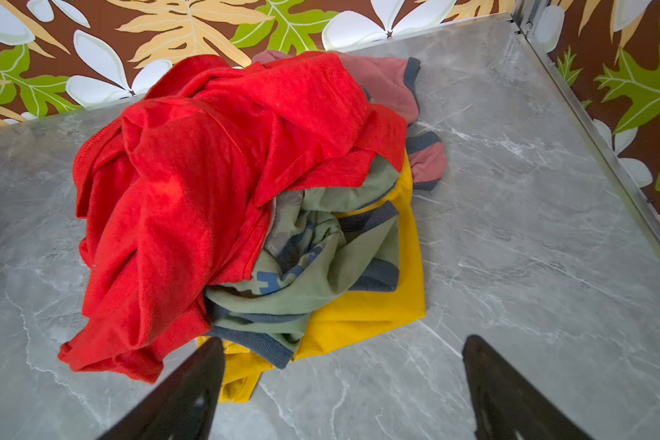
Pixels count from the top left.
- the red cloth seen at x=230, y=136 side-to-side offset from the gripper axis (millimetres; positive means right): -67
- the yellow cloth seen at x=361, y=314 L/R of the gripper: right
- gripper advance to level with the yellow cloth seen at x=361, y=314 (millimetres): 111
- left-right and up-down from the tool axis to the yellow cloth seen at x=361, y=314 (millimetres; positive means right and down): 21, 110
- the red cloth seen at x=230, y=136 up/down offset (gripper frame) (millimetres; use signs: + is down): -42
